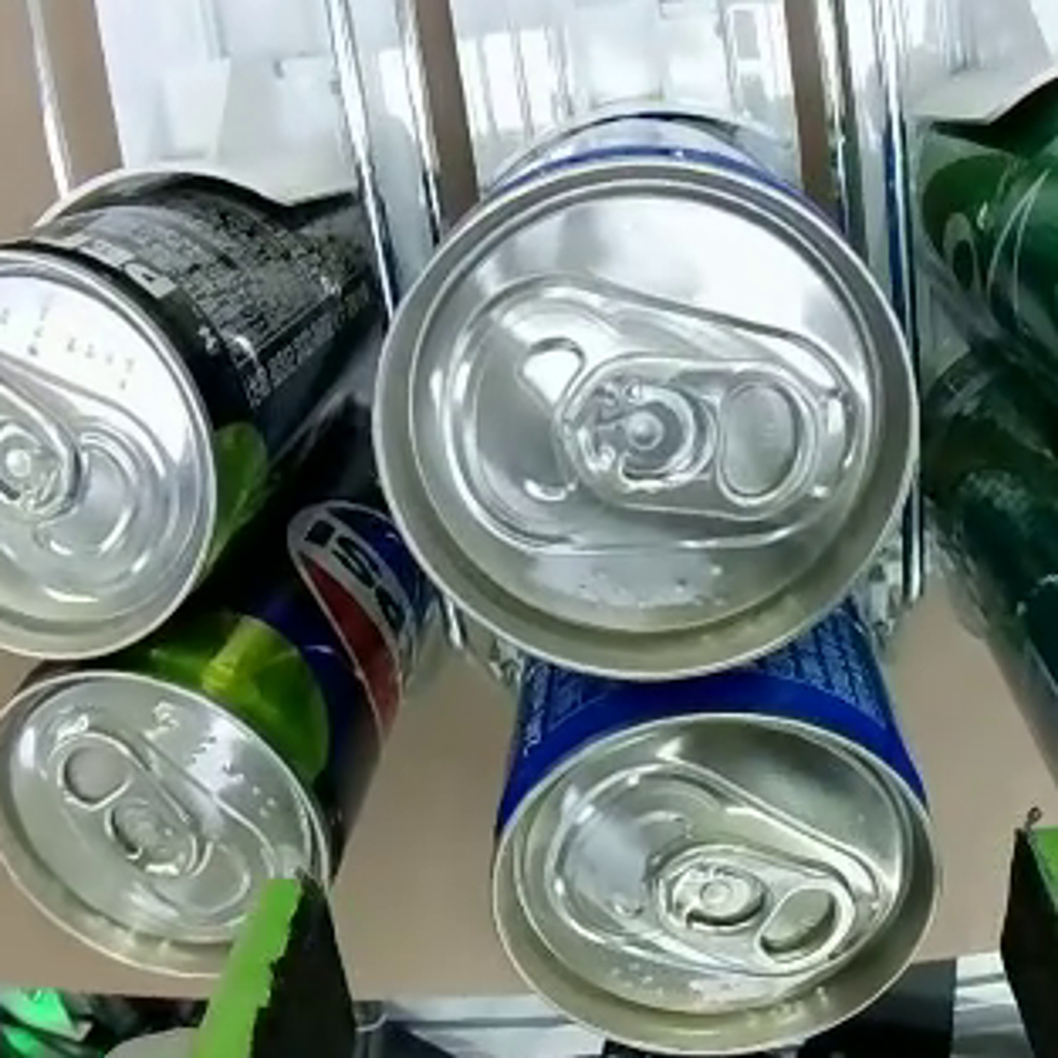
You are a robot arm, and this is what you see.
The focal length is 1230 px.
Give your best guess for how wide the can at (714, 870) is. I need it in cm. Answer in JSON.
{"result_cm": 4.9}
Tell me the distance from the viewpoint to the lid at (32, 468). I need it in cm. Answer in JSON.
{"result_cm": 13.5}
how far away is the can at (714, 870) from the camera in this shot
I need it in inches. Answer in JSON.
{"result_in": 5.2}
